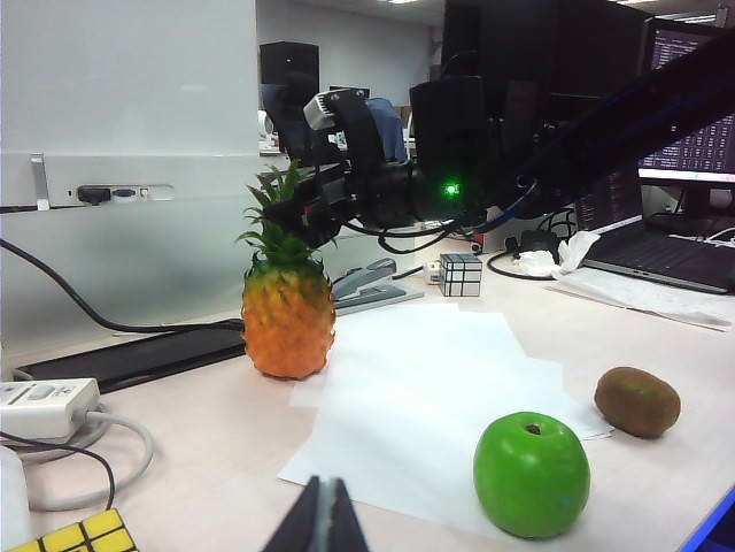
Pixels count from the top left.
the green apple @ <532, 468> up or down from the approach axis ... down
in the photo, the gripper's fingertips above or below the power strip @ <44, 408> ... below
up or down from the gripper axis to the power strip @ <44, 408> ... down
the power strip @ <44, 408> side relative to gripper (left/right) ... left
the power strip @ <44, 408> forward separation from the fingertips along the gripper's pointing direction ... 25 cm
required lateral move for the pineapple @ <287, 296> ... left
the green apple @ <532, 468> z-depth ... 34 cm
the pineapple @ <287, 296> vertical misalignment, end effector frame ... down: 19 cm
